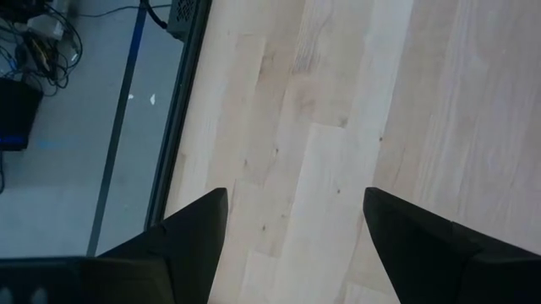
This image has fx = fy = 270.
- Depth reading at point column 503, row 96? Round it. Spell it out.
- Thirty centimetres
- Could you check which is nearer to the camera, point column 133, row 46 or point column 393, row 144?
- Point column 393, row 144
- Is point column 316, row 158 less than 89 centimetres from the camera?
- Yes
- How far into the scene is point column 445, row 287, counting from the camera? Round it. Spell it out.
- Six centimetres
